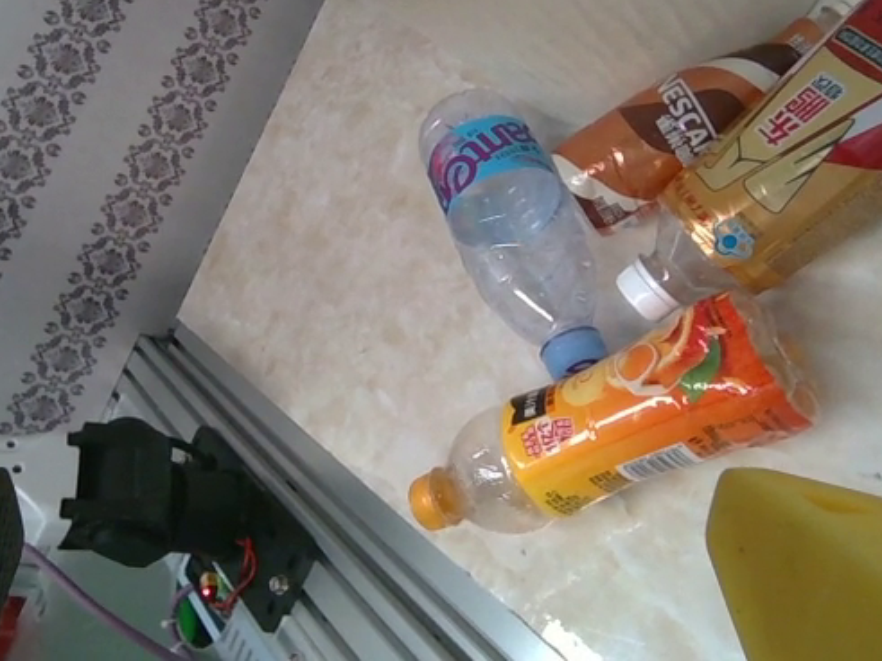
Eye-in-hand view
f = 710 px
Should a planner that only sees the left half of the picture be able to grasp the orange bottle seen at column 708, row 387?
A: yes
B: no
B: no
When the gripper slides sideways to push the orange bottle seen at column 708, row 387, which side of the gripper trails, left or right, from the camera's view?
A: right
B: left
B: left
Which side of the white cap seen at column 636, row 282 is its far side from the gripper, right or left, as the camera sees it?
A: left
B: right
B: right
